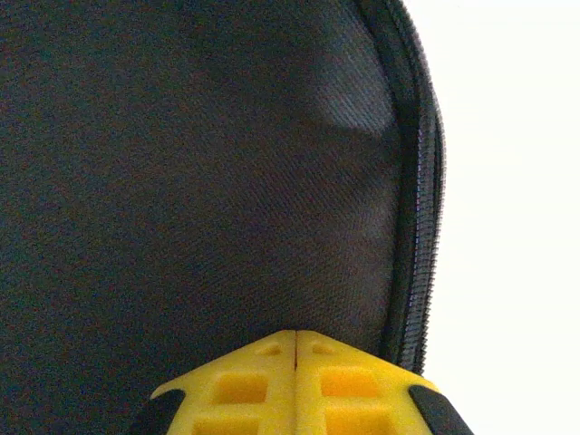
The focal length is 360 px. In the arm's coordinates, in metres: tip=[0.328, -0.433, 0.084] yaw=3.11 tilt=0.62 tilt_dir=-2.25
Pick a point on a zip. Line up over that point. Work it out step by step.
Zip: pixel (419, 209)
Spot straight below the gripper: (273, 332)
Offset right in the picture ≈ 0.034 m
Offset up in the picture ≈ 0.037 m
Picture right, in the arm's axes = (cos(yaw), sin(yaw)) = (cos(3.11), sin(3.11)) = (-1.000, 0.032)
Picture up, in the arm's axes = (-sin(yaw), cos(yaw)) = (-0.032, -1.000)
Move = offset right · picture right + offset up · picture up = 0.034 · (-1.000, 0.032) + 0.037 · (-0.032, -1.000) = (-0.035, -0.036) m
Goal = tip + move = (0.328, -0.433) + (-0.035, -0.036) = (0.293, -0.469) m
Length of the move = √((-0.035)² + (-0.036)²) = 0.050 m
Lined up before moving (within 0.02 m)? 0.050 ≥ 0.02, so no
